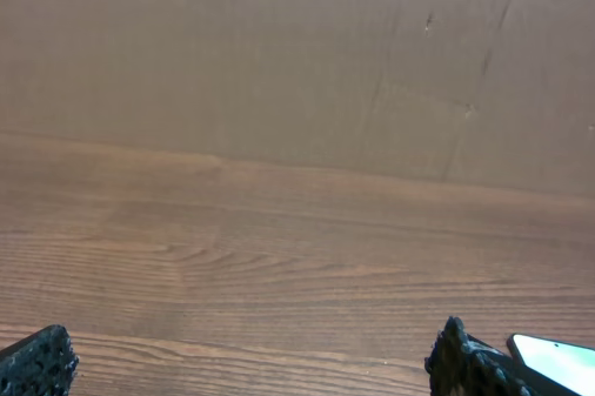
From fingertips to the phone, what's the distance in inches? 13.6
